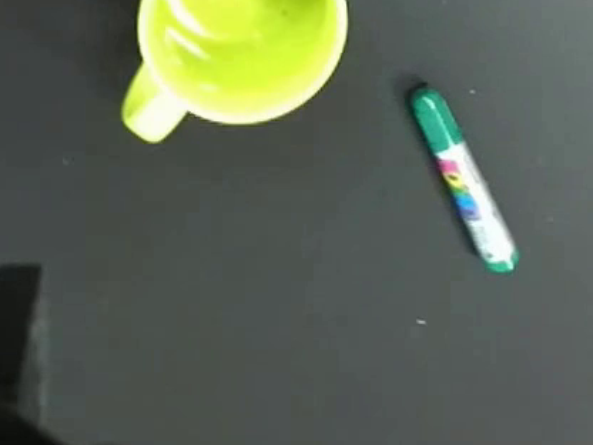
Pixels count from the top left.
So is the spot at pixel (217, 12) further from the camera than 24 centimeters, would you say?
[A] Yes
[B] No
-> A
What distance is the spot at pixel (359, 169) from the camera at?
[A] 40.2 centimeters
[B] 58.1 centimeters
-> B
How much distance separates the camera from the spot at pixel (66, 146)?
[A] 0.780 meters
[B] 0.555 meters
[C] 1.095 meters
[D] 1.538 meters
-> B
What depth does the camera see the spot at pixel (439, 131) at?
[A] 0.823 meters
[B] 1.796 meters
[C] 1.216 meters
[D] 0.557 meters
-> D
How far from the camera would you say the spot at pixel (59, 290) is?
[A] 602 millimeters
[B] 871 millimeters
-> A
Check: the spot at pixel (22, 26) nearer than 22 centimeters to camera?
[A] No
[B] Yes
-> A
